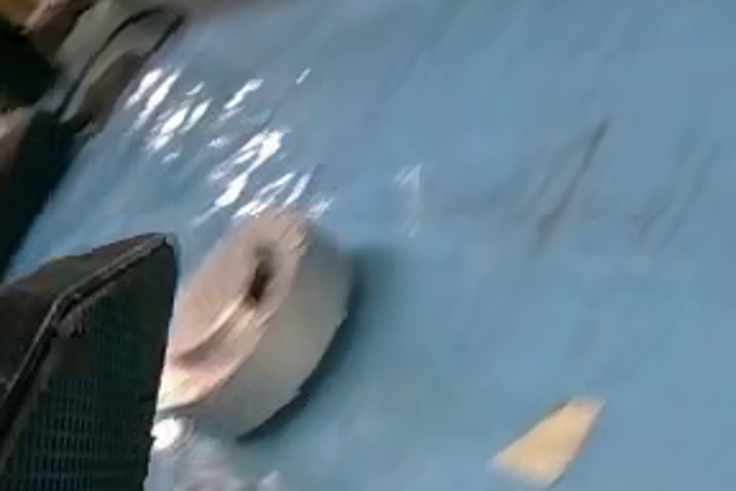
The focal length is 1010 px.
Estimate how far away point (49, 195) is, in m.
0.92
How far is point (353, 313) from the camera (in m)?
0.41
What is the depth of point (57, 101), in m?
1.05
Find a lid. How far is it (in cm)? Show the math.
Position in the image: (251, 318)
Edges: (199, 427), (303, 219)
Size in the image = sqrt((303 - 199)^2 + (427 - 219)^2) = 233 px
Actual size: about 9.2 cm
Distance from the camera = focal length * actual size / size in the image = 1010 * 9.2 / 233 = 39.9 cm
